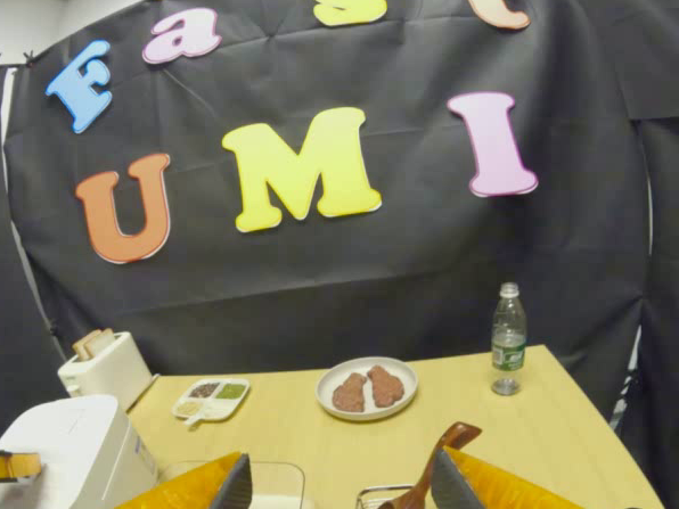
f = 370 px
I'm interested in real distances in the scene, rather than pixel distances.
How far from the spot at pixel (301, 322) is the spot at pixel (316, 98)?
About 66.2cm.
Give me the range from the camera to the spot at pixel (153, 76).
About 85.1cm.
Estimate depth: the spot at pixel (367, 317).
About 88.9cm.
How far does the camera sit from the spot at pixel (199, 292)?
About 91.8cm.
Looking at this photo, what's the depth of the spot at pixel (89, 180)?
About 84.0cm.
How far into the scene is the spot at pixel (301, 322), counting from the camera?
About 90.3cm.
